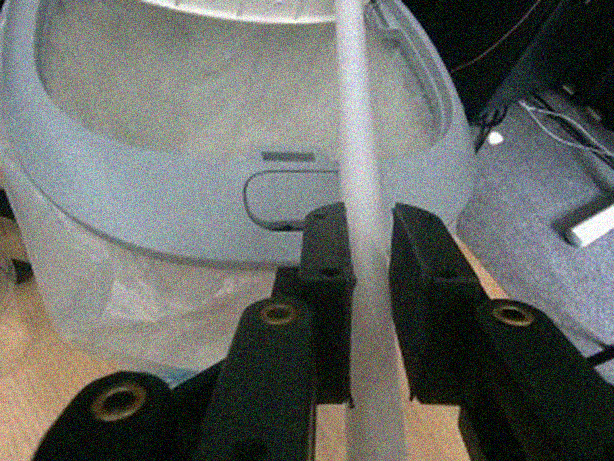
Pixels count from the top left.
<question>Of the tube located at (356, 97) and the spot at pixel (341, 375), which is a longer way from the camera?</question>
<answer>the tube located at (356, 97)</answer>
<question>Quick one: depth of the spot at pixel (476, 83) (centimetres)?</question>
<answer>151.3 centimetres</answer>
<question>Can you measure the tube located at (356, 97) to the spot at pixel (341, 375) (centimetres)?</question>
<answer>10.6 centimetres</answer>
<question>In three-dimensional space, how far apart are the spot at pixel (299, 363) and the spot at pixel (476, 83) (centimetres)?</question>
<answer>164.4 centimetres</answer>
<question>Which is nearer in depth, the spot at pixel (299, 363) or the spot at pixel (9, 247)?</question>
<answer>the spot at pixel (299, 363)</answer>
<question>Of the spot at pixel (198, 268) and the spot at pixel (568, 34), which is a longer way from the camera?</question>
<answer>the spot at pixel (568, 34)</answer>
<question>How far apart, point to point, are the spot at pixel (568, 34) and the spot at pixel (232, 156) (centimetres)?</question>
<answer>154.8 centimetres</answer>
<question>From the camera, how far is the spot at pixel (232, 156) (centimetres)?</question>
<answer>35.5 centimetres</answer>
